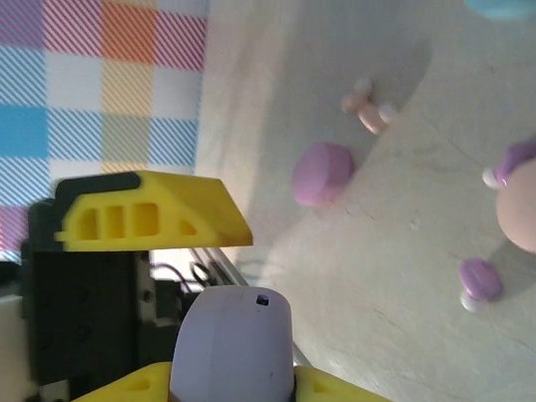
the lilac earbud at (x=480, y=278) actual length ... 2.4 centimeters
